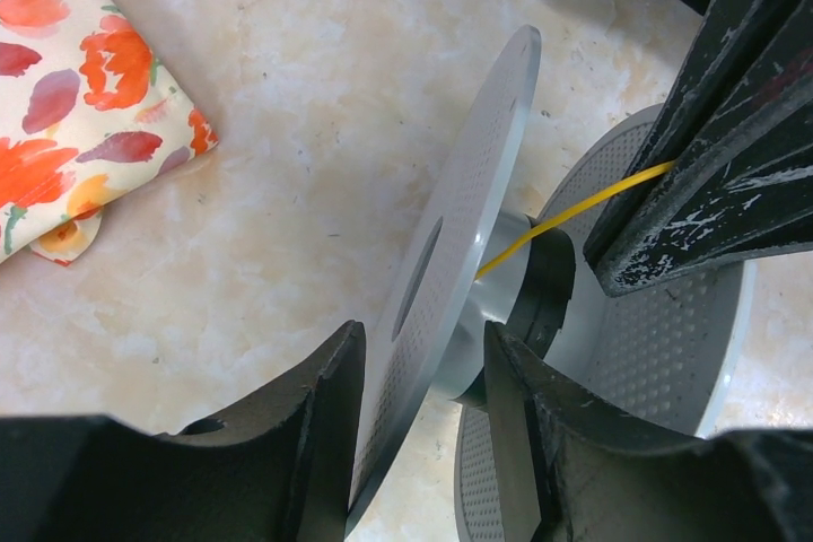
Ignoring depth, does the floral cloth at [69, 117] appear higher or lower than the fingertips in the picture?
Higher

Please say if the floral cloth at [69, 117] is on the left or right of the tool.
Left

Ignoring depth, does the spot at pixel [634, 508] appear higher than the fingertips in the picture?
No

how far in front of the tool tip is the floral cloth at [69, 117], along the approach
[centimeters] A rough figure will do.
~13 cm

